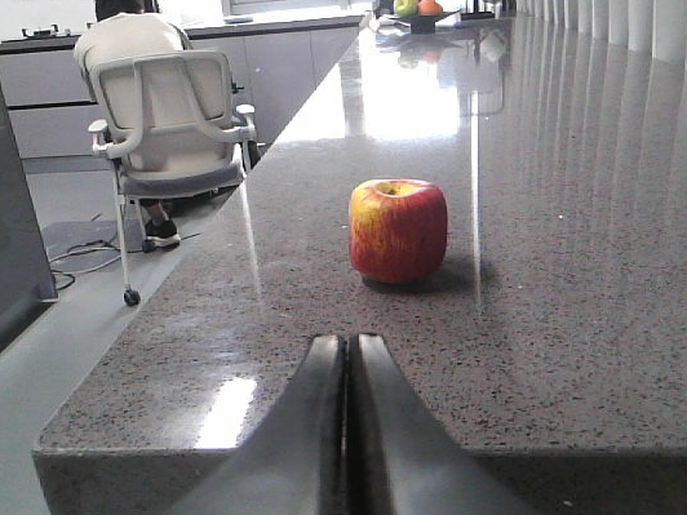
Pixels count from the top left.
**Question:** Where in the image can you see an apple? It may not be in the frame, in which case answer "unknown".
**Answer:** (397, 232)

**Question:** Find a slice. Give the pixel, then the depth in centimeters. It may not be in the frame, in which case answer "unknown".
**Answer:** unknown

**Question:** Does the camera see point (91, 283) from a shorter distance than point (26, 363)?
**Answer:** no

